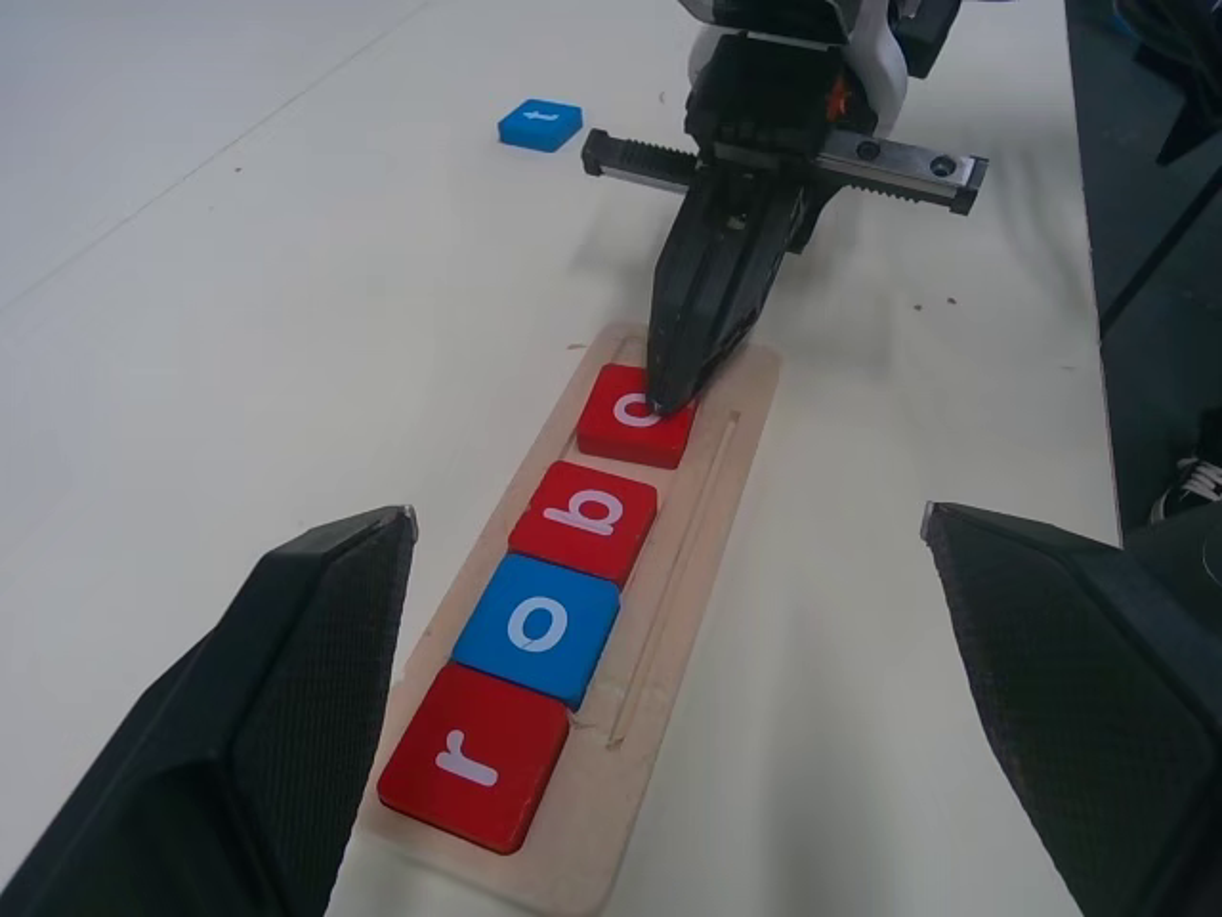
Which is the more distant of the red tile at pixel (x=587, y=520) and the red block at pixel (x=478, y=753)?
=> It's the red tile.
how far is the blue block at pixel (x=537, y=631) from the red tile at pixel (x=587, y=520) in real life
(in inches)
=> ~1.3 inches
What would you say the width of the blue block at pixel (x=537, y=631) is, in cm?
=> Close to 3.1 centimeters.
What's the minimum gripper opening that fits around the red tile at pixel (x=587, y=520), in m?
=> Close to 0.031 meters.
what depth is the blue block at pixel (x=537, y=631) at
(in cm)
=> About 17.0 centimeters from the camera.
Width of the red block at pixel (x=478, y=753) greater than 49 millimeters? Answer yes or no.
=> no
